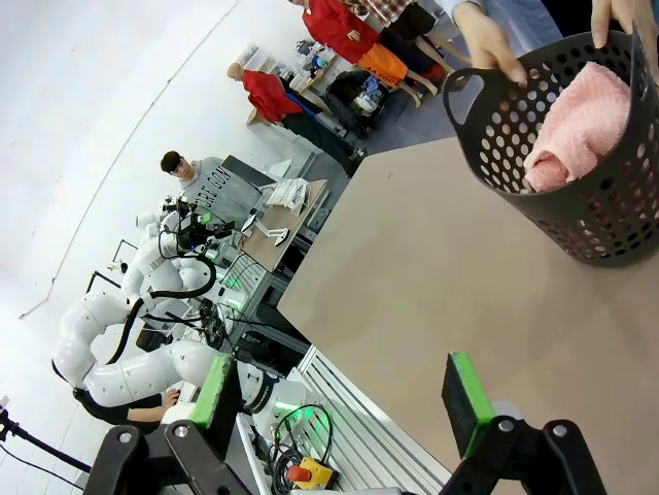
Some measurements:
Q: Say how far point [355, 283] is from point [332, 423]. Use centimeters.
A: 37.0 cm
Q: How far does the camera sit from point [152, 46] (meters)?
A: 3.667 m
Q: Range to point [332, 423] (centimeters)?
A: 88.8 cm
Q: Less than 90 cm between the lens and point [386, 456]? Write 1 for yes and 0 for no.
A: 1
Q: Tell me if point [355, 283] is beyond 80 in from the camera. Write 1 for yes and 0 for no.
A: 0
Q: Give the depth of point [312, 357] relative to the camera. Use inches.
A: 45.3 in
